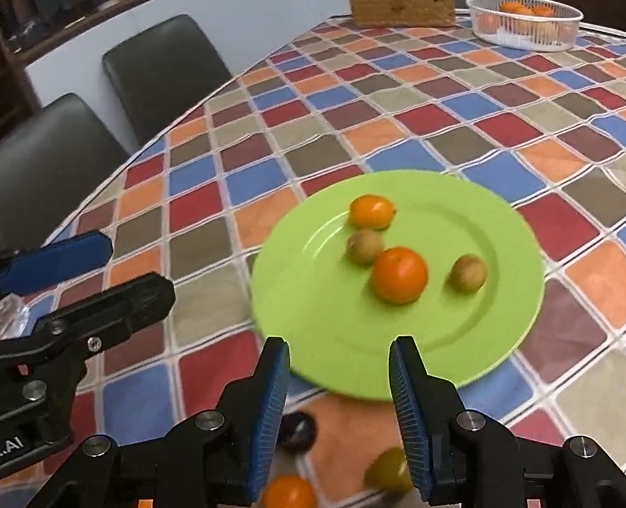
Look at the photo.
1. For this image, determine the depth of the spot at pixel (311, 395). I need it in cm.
about 24.2 cm
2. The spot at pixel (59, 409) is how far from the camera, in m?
about 0.082 m
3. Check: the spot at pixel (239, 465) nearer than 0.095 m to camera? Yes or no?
yes
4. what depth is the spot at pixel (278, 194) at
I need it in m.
about 0.404 m
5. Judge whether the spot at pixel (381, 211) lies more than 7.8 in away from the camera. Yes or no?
yes
